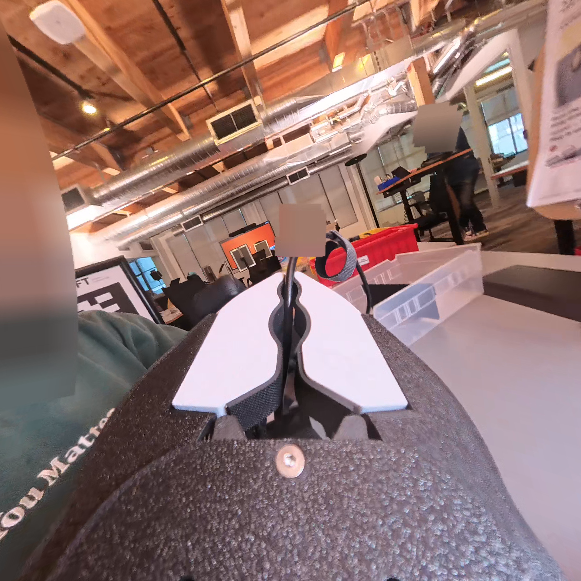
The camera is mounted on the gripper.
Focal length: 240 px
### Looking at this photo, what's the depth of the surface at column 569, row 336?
Roughly 12.0 inches.

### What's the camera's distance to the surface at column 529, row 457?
Roughly 8.1 inches.

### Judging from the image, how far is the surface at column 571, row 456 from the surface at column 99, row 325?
Roughly 21.2 inches.

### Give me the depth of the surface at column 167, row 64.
Roughly 112.7 inches.

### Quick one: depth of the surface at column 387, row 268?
Roughly 25.4 inches.

